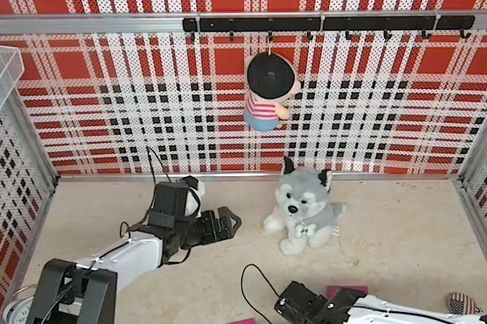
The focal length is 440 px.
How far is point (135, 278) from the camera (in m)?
0.664
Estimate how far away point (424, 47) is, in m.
0.987
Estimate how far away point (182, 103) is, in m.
1.104
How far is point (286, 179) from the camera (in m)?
0.961
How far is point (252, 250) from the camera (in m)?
1.096
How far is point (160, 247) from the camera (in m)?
0.724
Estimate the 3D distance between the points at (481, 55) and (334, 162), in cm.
44.7
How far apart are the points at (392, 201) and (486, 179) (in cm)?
27.1
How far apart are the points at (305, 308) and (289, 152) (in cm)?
64.6
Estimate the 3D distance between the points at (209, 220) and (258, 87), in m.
0.317
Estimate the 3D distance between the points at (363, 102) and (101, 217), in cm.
73.9
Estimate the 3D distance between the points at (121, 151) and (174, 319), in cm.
52.2
